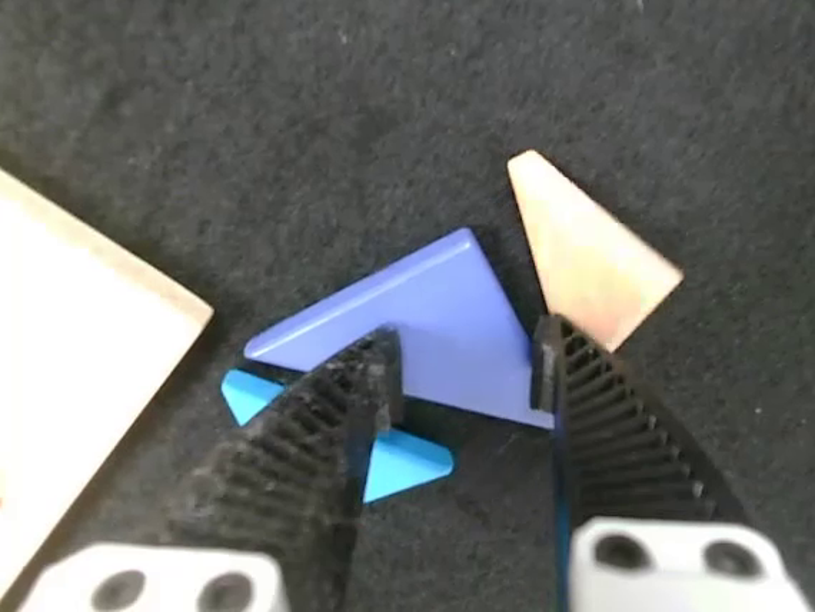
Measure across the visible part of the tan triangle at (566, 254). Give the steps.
True size ≈ 2.0 cm
Opposite edges: (540, 287), (605, 208)
Size in the image = √((605 - 540)² + (287 - 208)²) = 102 px
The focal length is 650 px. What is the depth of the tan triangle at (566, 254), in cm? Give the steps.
Distance = focal length × true size / size in the image = 650 × 2.0 / 102 = 12.7 cm
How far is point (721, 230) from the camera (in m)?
0.13
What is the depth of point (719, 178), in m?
0.13
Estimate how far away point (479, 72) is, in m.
0.12
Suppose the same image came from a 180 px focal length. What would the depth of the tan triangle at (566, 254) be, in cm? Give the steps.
Distance = focal length × true size / size in the image = 180 × 2.0 / 102 = 3.5 cm
